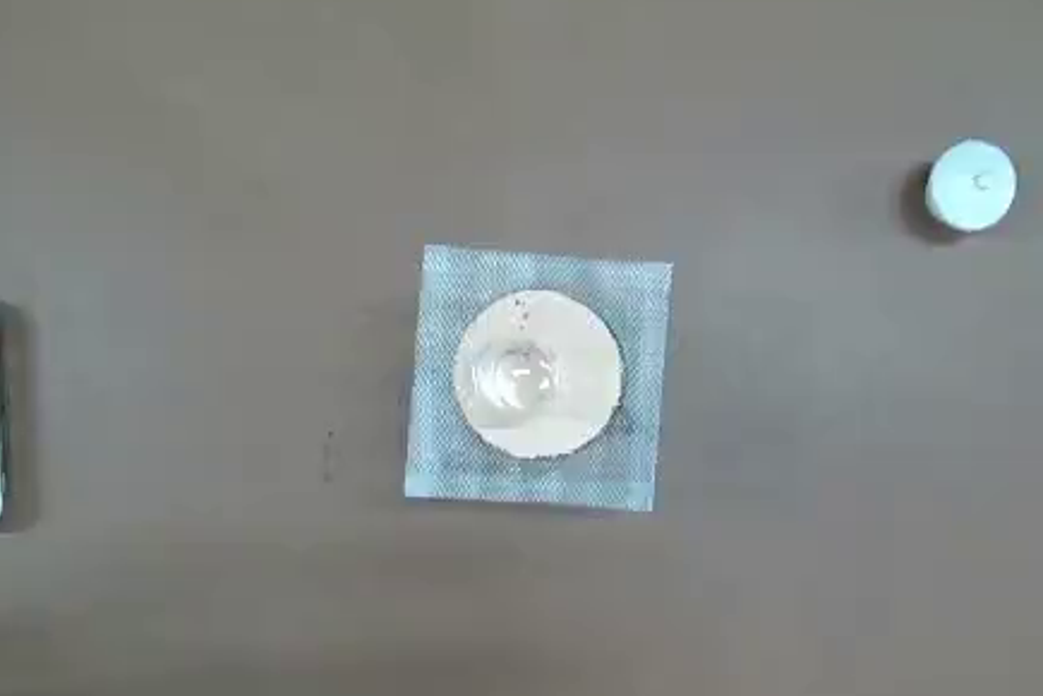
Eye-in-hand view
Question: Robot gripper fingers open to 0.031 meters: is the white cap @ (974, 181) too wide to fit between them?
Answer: Yes

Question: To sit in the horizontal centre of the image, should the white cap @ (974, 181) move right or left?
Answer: Left

